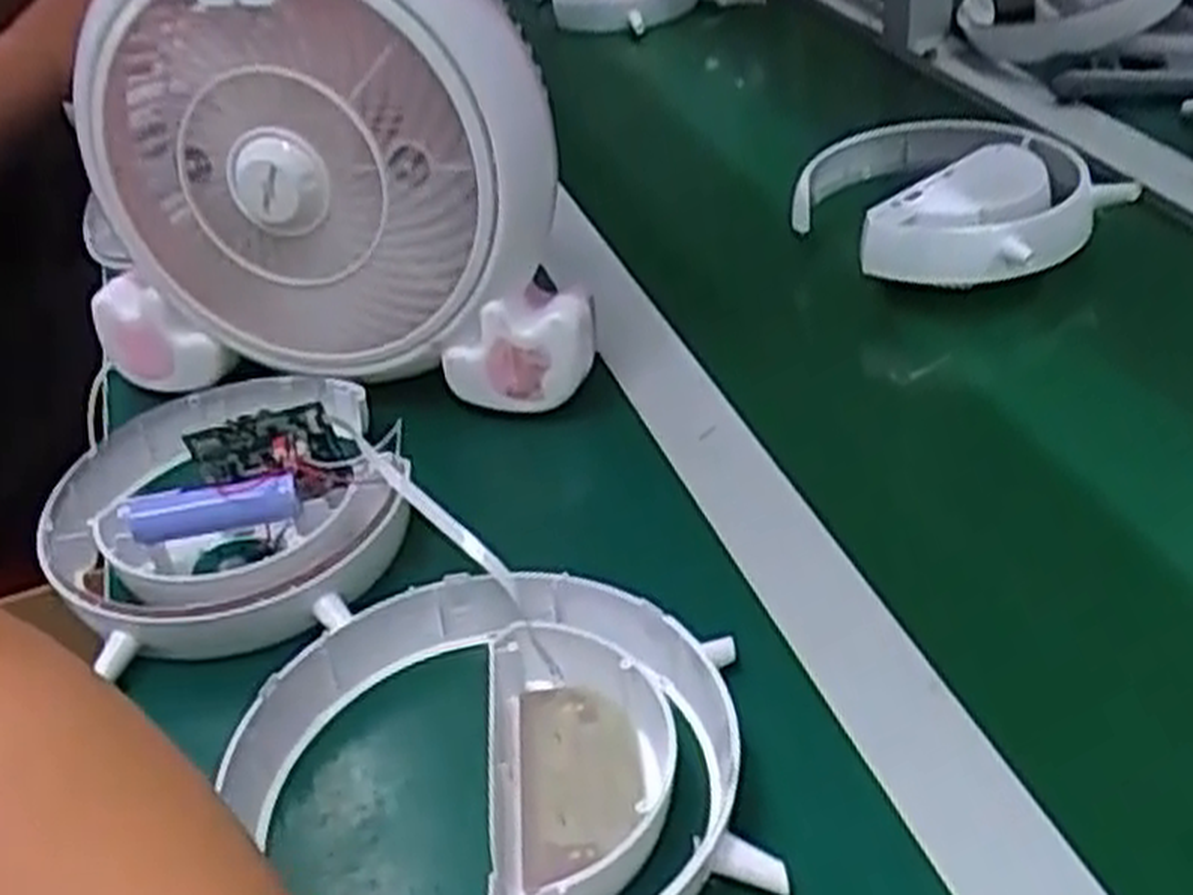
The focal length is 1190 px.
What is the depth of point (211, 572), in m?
0.49
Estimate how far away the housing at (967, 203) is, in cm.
65.0
